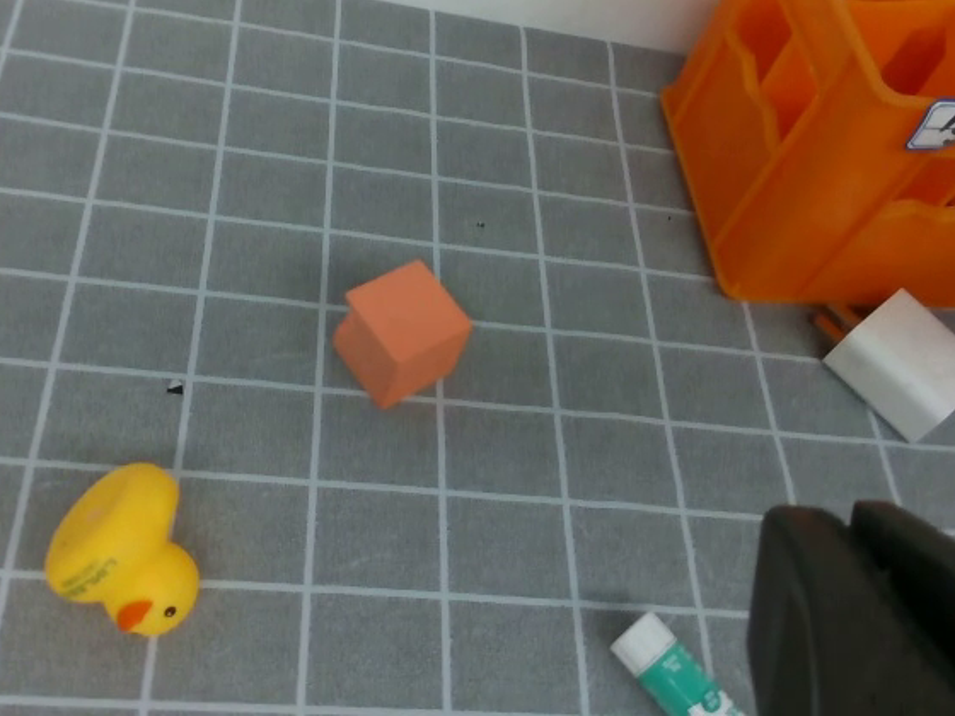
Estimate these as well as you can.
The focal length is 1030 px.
Which side of the orange cube at (401, 336) is the yellow duck not on, right or left?
Answer:
Right
With left and right reversed by mistake, which of the yellow duck or the orange cube at (401, 336) would be picked as 'the one on the right'?
Answer:
The yellow duck
Going from the bottom of the image toward the top, which do you get to later: the orange cube at (401, 336) or the yellow duck?
Answer:
The orange cube
